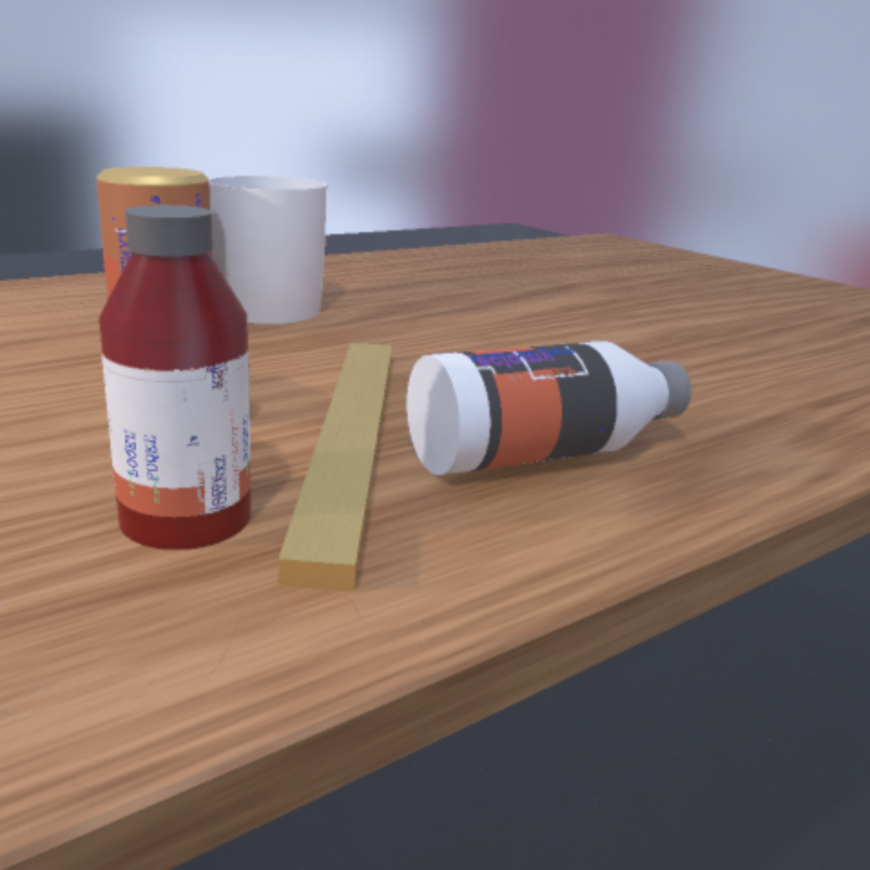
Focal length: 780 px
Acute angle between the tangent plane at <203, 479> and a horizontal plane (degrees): 90°
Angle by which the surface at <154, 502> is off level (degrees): 90°
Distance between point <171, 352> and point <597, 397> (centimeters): 20.0 centimeters
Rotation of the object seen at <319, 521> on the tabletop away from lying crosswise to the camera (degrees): 90°
